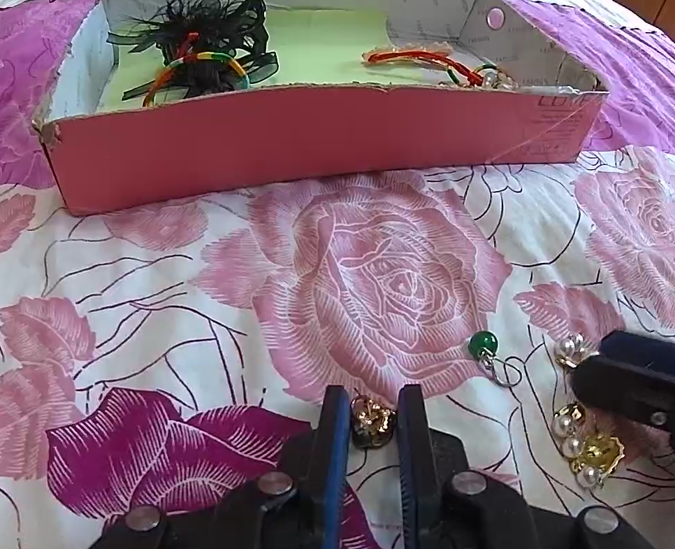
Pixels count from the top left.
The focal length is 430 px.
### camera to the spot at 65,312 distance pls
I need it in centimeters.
12.1 centimeters.

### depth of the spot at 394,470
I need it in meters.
0.106 meters.

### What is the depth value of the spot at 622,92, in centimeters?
30.6 centimeters.

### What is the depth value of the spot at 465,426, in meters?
0.117 meters.

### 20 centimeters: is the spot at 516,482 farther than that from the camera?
No.

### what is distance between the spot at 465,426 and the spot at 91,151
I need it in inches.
6.2 inches.

